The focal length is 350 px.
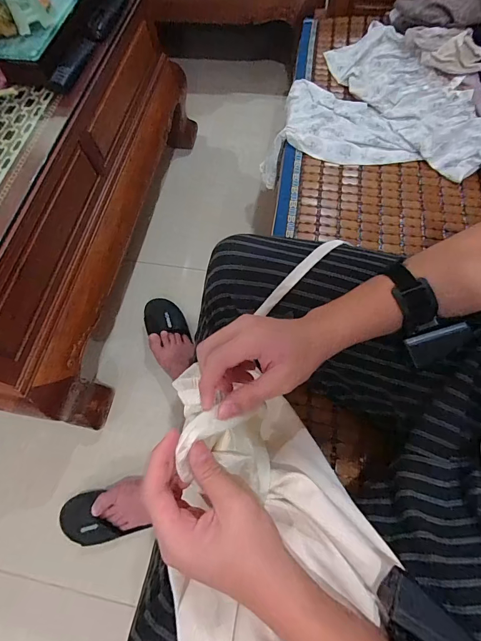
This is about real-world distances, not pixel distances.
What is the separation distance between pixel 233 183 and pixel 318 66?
496mm

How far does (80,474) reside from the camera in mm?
880

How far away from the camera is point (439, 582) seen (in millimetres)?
325

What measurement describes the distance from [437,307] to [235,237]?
10.23 inches

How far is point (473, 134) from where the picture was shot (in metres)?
0.575

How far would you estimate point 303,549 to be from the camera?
349mm

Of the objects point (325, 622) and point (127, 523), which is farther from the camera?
point (127, 523)

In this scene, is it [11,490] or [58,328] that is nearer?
[58,328]

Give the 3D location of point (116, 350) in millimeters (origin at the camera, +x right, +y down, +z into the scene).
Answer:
(-343, 68, 984)

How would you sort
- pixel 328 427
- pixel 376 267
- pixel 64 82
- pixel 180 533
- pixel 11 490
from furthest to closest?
pixel 11 490, pixel 64 82, pixel 328 427, pixel 376 267, pixel 180 533

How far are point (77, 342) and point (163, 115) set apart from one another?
650mm

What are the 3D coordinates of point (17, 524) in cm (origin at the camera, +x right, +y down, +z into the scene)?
(-51.7, 45.7, 87.8)

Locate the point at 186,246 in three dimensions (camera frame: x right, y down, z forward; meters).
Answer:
(-0.170, -0.246, 1.079)

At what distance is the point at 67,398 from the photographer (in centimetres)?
73.0

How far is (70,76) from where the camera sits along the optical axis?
24.44 inches

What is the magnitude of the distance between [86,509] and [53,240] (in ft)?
1.962

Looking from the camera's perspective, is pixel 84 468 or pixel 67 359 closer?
pixel 67 359

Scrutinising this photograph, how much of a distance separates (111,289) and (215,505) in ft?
2.061

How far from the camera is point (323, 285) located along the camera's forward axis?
0.427 metres

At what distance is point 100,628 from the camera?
2.655ft

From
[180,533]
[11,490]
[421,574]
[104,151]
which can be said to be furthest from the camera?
[11,490]

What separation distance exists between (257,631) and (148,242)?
962mm

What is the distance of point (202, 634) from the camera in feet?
1.069
